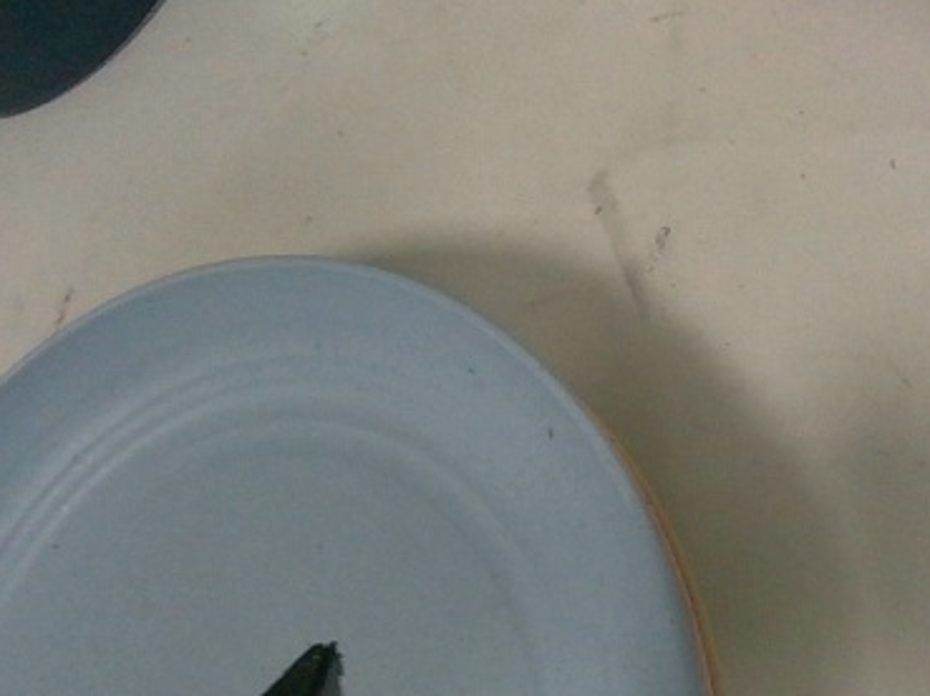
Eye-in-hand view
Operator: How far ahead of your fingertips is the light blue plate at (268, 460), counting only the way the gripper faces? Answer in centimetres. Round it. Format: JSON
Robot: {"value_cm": 14}
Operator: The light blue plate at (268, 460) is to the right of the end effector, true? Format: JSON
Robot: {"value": false}
